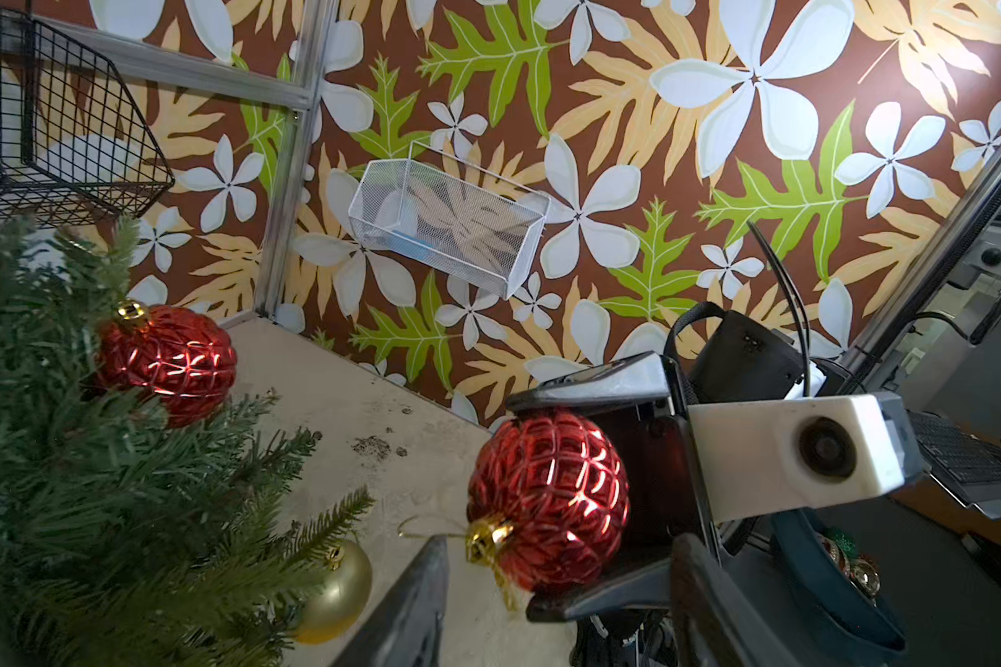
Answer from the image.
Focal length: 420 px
<question>If this photo were printed and then turned round through a half circle, which side would the gold bauble at [331, 611] be on, left or right?
[A] right
[B] left</question>
<answer>A</answer>
<question>In Hebrew reading order, which of the gold bauble at [331, 611] or the red bauble at [549, 472] would be read last?
[A] the gold bauble
[B] the red bauble</question>
<answer>A</answer>
<question>If you ran a tape measure from the lens to each object, which of the gold bauble at [331, 611] or the red bauble at [549, 472] would give the smaller reading?
[A] the gold bauble
[B] the red bauble</question>
<answer>B</answer>
<question>Suppose the image is rotated 180 degrees. Which of the gold bauble at [331, 611] or the red bauble at [549, 472] would end up nearer the bottom edge?
[A] the red bauble
[B] the gold bauble</question>
<answer>A</answer>
